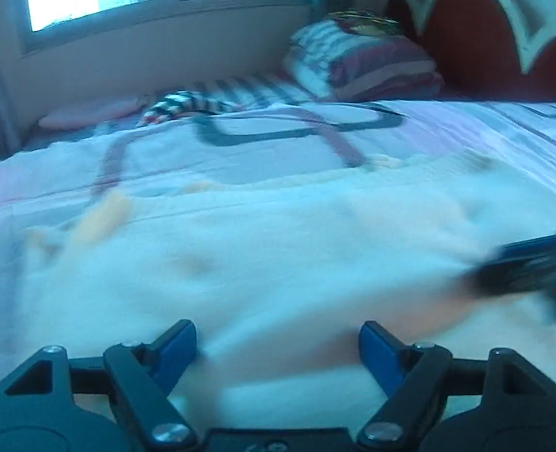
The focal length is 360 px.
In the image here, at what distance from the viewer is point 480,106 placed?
49.4 centimetres

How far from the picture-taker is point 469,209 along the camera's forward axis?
0.808 feet

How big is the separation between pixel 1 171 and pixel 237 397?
0.424 m

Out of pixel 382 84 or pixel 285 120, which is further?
pixel 382 84

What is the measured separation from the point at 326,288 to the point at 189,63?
1.822 metres

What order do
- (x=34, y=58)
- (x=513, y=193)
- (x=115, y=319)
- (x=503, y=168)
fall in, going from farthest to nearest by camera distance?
1. (x=34, y=58)
2. (x=503, y=168)
3. (x=513, y=193)
4. (x=115, y=319)

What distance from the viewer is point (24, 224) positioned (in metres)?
0.256

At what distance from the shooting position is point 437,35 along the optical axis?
142.9cm

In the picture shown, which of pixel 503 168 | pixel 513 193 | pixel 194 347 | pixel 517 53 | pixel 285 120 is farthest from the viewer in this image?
pixel 517 53

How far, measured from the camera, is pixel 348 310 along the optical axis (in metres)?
0.157

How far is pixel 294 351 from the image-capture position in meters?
0.145

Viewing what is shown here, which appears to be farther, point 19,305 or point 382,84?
point 382,84

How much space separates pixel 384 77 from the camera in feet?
4.195

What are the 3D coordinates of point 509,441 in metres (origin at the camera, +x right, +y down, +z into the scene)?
(0.044, 0.040, 0.048)

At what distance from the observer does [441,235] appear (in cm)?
22.2

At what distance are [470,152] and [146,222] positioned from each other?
31.3 centimetres

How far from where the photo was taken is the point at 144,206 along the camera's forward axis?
0.842 feet

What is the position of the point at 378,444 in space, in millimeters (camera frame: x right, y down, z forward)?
(18, 39, 54)

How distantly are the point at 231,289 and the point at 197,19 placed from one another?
6.011ft

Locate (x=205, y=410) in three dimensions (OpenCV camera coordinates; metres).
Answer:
(-0.029, 0.072, 0.126)

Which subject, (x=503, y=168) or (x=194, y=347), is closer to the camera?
(x=194, y=347)

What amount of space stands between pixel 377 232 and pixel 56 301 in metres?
0.201

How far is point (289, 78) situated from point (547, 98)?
3.808 feet
